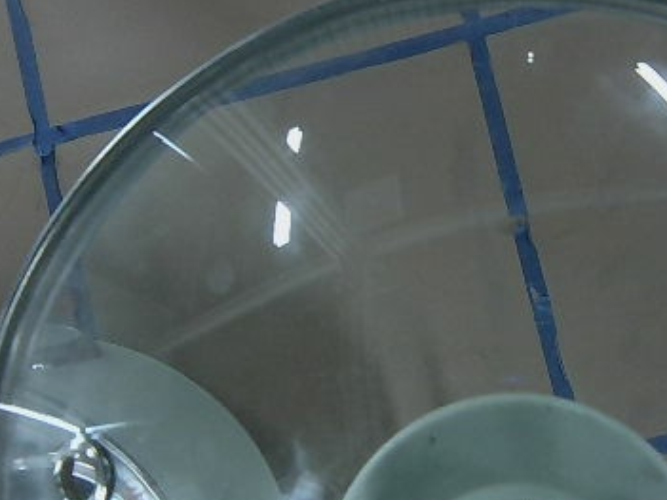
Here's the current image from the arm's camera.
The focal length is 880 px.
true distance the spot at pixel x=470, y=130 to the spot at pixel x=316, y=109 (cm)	7.9
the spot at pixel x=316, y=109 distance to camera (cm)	45.1
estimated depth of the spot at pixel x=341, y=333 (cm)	39.0
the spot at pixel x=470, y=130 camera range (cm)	45.1
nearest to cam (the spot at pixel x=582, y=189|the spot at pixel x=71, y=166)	spot at pixel x=582, y=189
